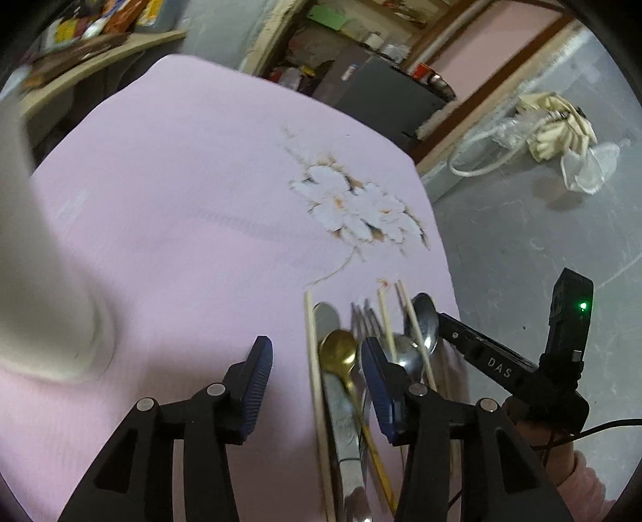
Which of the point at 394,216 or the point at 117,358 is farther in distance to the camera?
the point at 394,216

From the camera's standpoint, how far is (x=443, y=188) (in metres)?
0.837

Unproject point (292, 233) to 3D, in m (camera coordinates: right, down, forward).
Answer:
(-0.019, -0.036, 0.189)

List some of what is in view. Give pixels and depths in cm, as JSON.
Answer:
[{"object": "table knife", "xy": [327, 319], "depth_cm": 16.6}]

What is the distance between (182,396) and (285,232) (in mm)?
134

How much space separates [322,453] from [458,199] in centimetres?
93.8

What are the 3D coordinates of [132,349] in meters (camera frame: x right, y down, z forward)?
(-0.097, 0.037, 0.100)

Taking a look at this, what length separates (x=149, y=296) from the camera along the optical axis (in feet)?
0.382

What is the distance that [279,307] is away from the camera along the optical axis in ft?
0.505

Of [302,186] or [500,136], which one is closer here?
[302,186]

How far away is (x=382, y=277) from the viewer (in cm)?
21.6

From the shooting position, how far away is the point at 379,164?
13.02 inches

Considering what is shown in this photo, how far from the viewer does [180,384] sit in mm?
106

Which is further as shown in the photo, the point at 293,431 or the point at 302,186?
the point at 302,186

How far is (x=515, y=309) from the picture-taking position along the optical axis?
1.696 feet

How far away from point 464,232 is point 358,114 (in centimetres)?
69.2

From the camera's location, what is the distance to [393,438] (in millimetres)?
67

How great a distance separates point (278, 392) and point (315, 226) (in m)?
0.134
